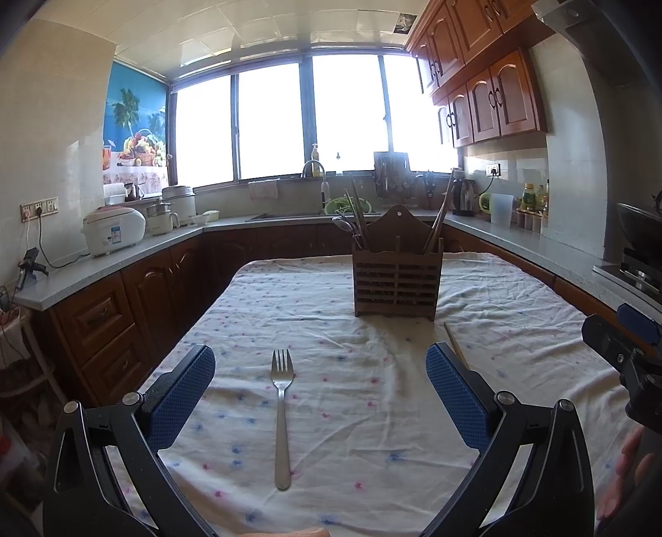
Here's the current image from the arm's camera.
the table at <516, 289>-the point at <345, 467> closer to camera = point at <345, 467>
closer one (the wooden holder at <396, 275>, the point at <363, 469>) = point at <363, 469>
the point at <503, 305> z distance from camera (cm) = 40.6
